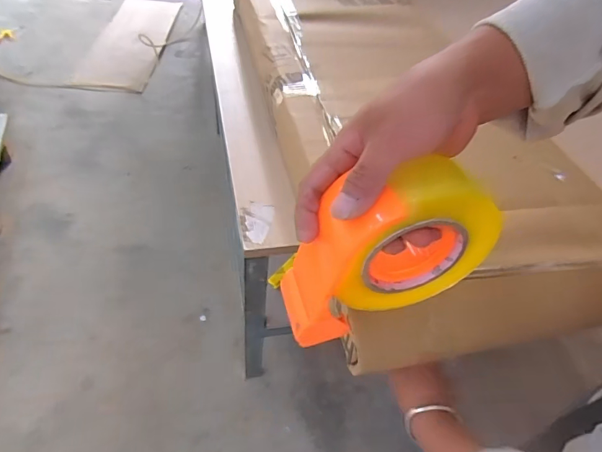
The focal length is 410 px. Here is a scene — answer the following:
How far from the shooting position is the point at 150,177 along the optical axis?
1630mm

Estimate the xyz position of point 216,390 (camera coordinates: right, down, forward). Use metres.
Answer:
(-0.243, 0.466, 1.174)

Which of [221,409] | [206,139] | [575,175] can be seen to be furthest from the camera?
[206,139]

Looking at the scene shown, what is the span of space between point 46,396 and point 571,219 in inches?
48.76

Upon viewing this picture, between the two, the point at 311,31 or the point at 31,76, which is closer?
the point at 311,31

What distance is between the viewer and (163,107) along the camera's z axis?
1.917m

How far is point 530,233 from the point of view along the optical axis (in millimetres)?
513

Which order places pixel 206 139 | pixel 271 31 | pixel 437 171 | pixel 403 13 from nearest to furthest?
1. pixel 437 171
2. pixel 271 31
3. pixel 403 13
4. pixel 206 139

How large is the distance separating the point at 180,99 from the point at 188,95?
5.9 cm

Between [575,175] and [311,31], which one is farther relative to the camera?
[311,31]

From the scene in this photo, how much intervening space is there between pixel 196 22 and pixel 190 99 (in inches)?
26.79

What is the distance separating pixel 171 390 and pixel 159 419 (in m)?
0.078

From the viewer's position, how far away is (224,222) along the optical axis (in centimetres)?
156.1

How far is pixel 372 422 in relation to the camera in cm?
115.0

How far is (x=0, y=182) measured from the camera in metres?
1.486

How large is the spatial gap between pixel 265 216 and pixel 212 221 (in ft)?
3.226

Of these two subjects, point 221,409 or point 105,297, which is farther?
point 105,297

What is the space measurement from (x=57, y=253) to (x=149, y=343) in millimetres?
515

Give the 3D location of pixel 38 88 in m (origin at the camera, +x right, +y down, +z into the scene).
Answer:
(-1.245, -0.650, 1.890)

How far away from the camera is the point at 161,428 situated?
109.0 centimetres

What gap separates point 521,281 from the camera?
1.505 ft

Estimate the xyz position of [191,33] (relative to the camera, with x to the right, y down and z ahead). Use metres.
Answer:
(-0.634, -1.107, 2.333)

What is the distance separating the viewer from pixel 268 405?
115.4 cm
